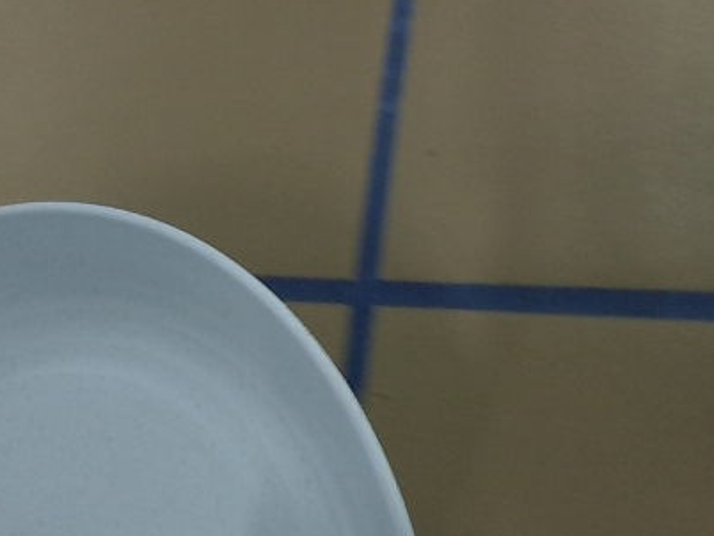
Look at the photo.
Find the distance between the spot at pixel (626, 4) and the camera. (Unit: mm) Roughly is fine.
Approximately 310 mm
Give the depth of the spot at pixel (446, 251) relative to the camera. (Unit: mm) Roughly is fine.
Approximately 304 mm
How far back from the lens is the spot at pixel (604, 121)? (Unit: mm) Roughly is fine.
Approximately 299 mm
Need depth of the spot at pixel (634, 71) from the camera. (Unit: mm) Roughly is fine.
Approximately 301 mm
Does the gap between the lens and the spot at pixel (572, 187) exceed 400 mm?
No
